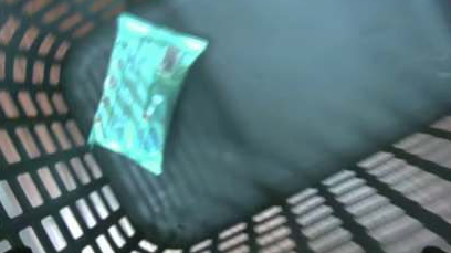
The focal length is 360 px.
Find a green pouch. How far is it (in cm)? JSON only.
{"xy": [155, 51], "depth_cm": 33.8}
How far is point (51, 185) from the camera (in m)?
0.284
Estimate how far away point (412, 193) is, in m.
0.238
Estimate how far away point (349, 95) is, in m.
0.346
